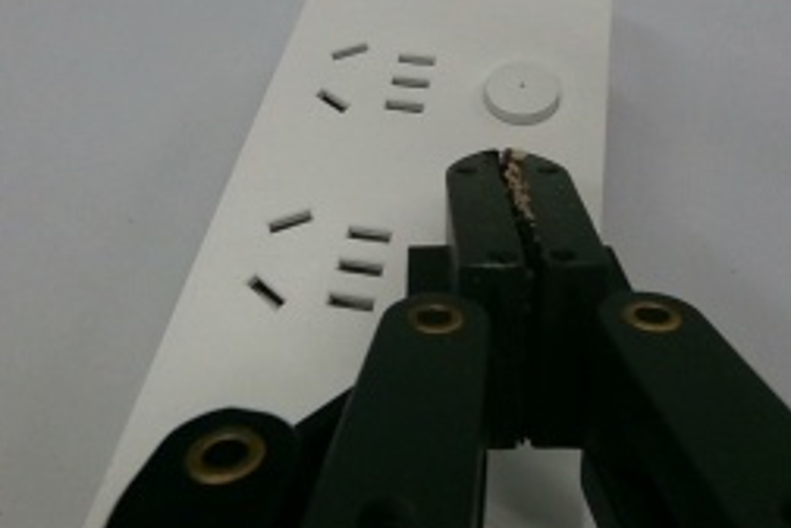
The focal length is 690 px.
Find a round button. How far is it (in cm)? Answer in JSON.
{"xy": [522, 89], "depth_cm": 13.3}
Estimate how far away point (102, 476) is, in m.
0.124
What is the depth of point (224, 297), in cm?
11.1
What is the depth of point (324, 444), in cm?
6.6
